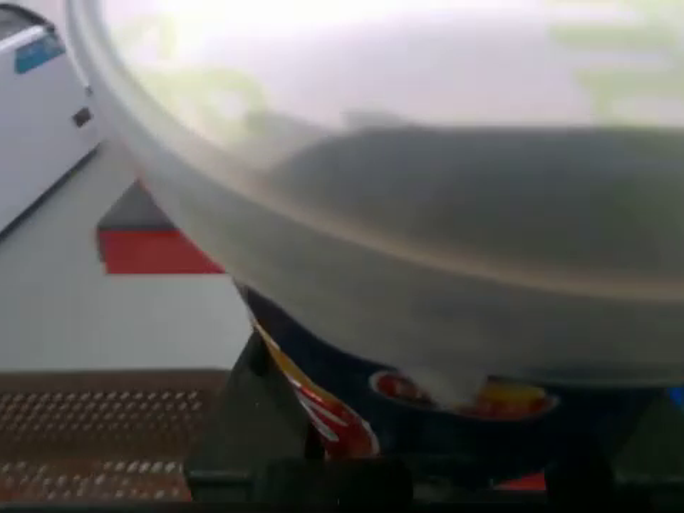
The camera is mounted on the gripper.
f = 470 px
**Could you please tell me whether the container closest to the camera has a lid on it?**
Yes, the container has a lid on it.

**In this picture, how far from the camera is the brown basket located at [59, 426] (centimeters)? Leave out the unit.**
41.6

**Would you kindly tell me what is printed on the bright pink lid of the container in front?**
The lid is whitish, not pink.

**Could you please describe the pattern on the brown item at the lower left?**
It has rows of small holes across its surface.

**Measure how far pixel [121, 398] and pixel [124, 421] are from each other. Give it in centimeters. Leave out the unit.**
2.2

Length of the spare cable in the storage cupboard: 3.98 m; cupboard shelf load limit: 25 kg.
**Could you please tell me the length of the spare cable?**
The spare cable is 3.98 m long.

